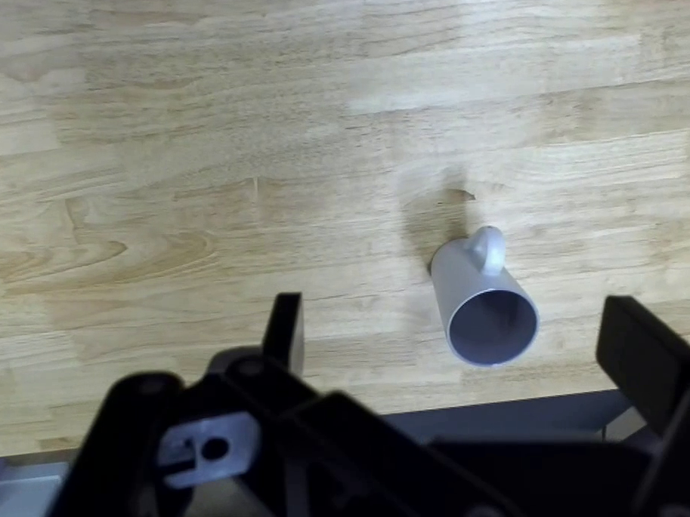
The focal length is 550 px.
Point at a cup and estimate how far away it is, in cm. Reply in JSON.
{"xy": [458, 272], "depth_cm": 53.3}
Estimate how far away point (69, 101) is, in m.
0.525
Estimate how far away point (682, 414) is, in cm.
9.3
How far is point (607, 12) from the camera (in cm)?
51.1
